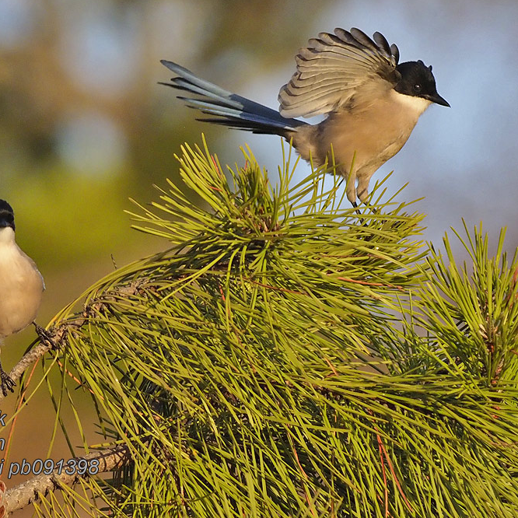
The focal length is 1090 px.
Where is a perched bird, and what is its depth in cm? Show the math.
Position in the image: (336, 93)
Endpoints: (166, 84), (448, 105)
Apparent span = sqrt((448 - 166)^2 + (105 - 84)^2) = 283 px
True span ≈ 29.0 cm
Depth = focal length * true span / apparent span = 1090 * 29.0 / 283 = 111.7 cm
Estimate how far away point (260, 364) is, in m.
0.69
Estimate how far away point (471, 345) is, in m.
0.69
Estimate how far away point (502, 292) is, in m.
0.69
